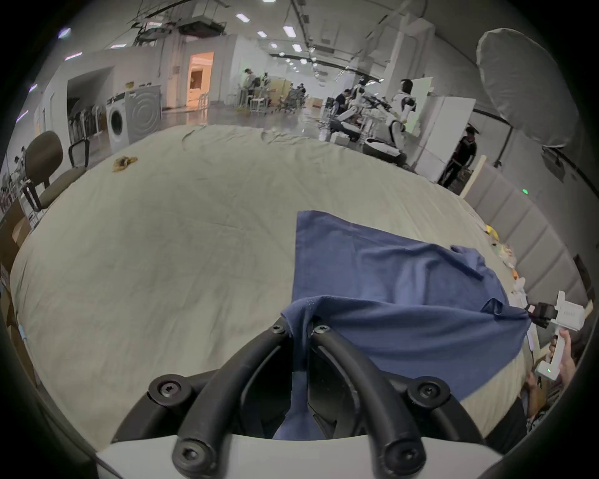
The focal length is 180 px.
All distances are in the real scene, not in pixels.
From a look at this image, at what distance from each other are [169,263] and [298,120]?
5.372 meters

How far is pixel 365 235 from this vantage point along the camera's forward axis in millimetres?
299

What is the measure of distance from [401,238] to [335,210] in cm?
15.0

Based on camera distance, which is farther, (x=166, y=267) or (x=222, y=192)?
(x=222, y=192)

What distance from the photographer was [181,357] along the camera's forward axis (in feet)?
0.393

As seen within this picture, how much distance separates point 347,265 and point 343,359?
0.608 ft

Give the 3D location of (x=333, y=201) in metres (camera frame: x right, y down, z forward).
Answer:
(0.070, -0.081, 0.363)

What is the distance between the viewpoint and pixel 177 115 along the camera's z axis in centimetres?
341.8

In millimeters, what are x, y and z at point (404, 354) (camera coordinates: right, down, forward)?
(120, 131, 153)

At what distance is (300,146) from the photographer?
61.4cm

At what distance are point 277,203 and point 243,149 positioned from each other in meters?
0.310

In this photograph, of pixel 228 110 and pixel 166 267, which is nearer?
pixel 166 267

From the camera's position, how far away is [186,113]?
3.641 m

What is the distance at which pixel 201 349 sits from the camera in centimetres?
13.2

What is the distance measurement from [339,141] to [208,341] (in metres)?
3.430

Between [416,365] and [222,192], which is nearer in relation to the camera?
[416,365]

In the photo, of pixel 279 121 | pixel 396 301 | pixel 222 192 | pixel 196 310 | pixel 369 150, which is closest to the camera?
pixel 196 310

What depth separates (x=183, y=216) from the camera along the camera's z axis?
246 mm

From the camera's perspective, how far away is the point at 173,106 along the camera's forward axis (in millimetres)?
4145

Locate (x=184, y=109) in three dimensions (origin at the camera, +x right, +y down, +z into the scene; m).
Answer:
(-3.720, -4.225, 3.912)

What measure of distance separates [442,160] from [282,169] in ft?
9.668

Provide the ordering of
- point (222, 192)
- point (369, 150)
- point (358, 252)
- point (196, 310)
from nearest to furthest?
point (196, 310) → point (358, 252) → point (222, 192) → point (369, 150)

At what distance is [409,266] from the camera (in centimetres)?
27.1
